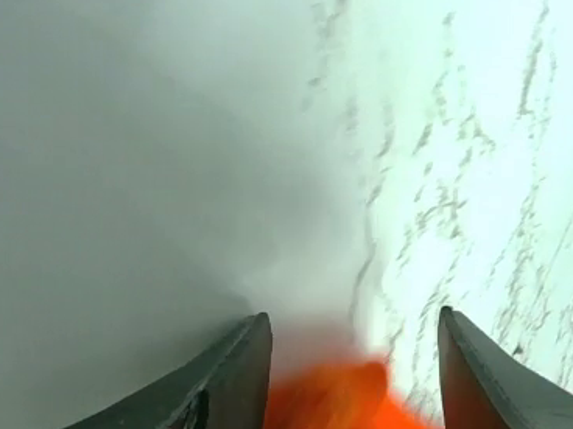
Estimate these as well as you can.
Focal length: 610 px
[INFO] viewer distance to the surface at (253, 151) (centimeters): 13.8
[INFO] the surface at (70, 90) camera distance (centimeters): 11.1
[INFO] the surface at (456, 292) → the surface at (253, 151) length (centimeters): 10.6
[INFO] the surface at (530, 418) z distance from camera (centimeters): 7.5
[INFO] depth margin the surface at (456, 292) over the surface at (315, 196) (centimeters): 5.5
